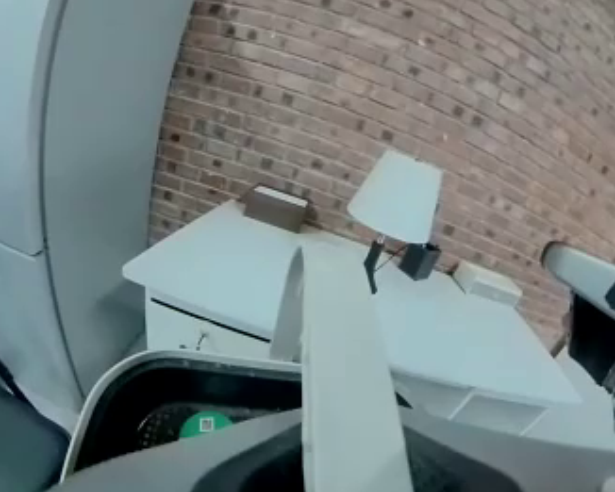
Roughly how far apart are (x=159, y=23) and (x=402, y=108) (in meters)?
0.807

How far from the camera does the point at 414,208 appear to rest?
0.596 metres

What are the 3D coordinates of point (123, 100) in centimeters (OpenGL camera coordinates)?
(-52.4, 40.9, -70.3)

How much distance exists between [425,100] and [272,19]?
58.7 centimetres

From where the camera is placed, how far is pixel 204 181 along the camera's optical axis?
1.077 metres

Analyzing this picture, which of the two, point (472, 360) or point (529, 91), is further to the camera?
point (529, 91)

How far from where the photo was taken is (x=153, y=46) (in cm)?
71.3

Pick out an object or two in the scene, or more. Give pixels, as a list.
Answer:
- container (168, 421)
- strap (349, 393)

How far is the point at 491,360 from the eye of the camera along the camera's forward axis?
2.058ft

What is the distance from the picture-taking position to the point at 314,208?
42.02 inches

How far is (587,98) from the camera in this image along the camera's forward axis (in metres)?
0.742

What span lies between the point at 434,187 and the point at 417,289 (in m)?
0.394

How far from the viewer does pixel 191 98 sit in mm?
961

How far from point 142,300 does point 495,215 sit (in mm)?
1564

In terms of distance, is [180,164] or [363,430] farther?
[180,164]

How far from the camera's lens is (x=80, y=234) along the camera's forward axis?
2.341ft

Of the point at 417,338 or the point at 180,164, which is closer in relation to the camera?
the point at 417,338

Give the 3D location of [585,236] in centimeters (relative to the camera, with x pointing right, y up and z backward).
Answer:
(125.7, 6.2, -94.5)
